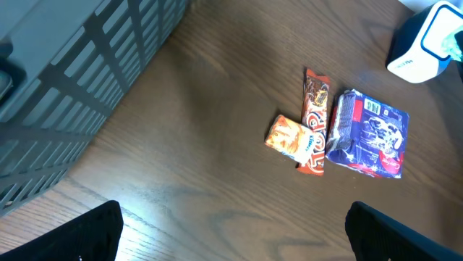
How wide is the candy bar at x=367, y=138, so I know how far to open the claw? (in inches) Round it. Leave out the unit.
5

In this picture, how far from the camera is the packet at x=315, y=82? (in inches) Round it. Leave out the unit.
16

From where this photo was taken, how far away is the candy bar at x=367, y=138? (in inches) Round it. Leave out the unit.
15

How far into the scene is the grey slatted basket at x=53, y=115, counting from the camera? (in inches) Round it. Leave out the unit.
7

